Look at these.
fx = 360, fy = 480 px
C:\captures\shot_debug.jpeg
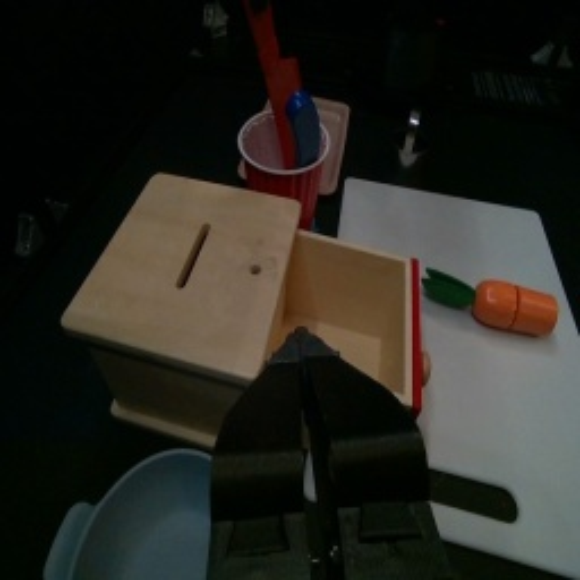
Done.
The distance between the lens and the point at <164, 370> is 0.254 m.
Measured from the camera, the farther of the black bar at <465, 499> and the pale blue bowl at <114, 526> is the black bar.
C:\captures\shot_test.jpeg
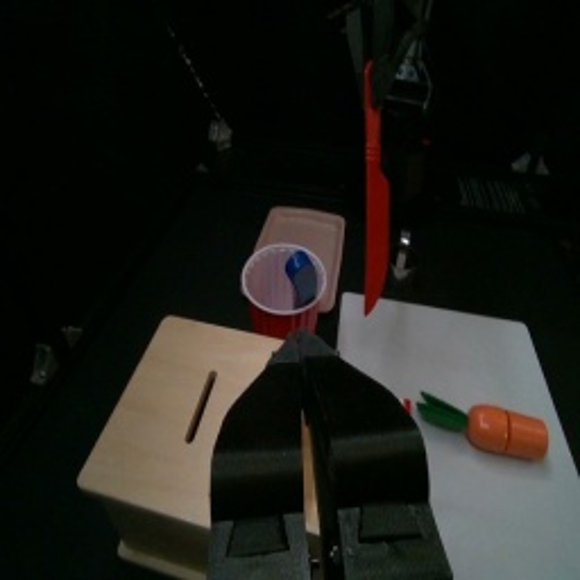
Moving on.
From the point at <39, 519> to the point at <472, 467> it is 0.451 m.
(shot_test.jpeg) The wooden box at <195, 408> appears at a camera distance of 0.303 m.
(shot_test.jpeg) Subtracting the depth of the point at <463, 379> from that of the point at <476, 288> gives 0.108 m.
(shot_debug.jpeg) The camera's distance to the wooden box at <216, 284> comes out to 0.268 m.
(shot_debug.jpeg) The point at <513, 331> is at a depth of 0.379 m.
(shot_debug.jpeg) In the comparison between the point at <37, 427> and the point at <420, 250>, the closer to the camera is the point at <37, 427>.
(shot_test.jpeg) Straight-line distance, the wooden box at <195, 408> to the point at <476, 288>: 0.467 m.
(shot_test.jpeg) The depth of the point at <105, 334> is 0.503 m.
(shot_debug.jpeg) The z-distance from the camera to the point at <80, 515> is 0.273 m.
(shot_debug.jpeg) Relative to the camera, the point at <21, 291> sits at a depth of 0.396 m.
